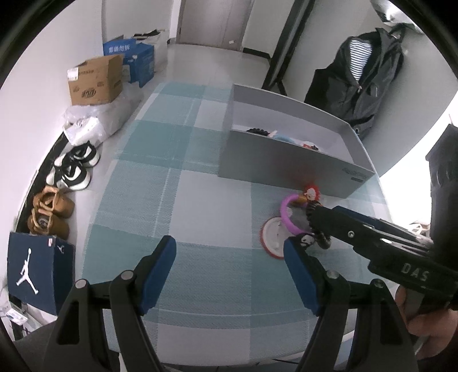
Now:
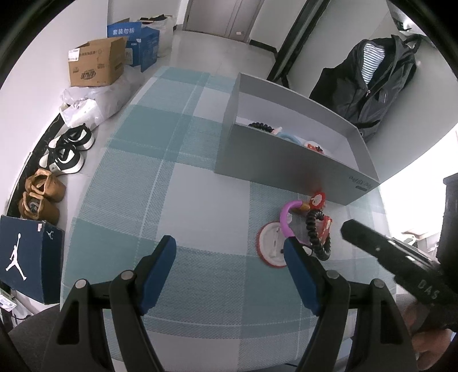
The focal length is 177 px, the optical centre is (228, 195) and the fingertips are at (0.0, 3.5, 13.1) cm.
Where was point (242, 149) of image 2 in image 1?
[240, 152]
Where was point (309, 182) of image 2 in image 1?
[306, 178]
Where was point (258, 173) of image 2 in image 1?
[257, 173]
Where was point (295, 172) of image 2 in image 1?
[292, 170]
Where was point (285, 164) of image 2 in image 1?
[281, 163]
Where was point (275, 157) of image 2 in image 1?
[273, 158]
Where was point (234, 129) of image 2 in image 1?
[232, 136]
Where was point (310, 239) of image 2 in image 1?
[311, 229]
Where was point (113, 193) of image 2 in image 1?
[126, 199]
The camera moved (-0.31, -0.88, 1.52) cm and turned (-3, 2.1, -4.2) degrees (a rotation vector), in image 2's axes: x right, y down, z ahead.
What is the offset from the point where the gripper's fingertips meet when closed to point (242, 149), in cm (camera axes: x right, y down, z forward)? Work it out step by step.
Match in image 1: (240, 152)
Lens distortion: small
Corrected for the turn = (240, 152) rotated by (3, -2.1, 4.2) degrees = (237, 143)
Parallax in y = 143 − 149 = -6 px, too small to triangulate
Depth by eye ≈ 13.2 cm
Right of the camera = (x − centre x) × depth / focal length = (242 − 228) × 13.2 / 177 = 1.0 cm
Down from the camera = (y − centre y) × depth / focal length = (149 − 195) × 13.2 / 177 = -3.4 cm
Offset = (right, down, depth) − fingertips = (1.0, -3.4, 13.2) − (0.0, 3.5, 13.1) = (1.0, -6.9, 0.1) cm
Is that point where the fingertips would close? no
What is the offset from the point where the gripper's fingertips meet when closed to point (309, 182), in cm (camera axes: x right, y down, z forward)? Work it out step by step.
Match in image 1: (306, 178)
Lens distortion: small
Corrected for the turn = (306, 178) rotated by (3, -2.1, 4.2) degrees = (300, 174)
Parallax in x = 300 − 309 = -9 px, too small to triangulate
Depth by eye ≈ 16.2 cm
Right of the camera ≈ 8.0 cm
Down from the camera ≈ -1.3 cm
Offset = (right, down, depth) − fingertips = (8.0, -1.3, 16.2) − (0.0, 3.5, 13.1) = (8.0, -4.8, 3.1) cm
Is that point where the fingertips would close? no
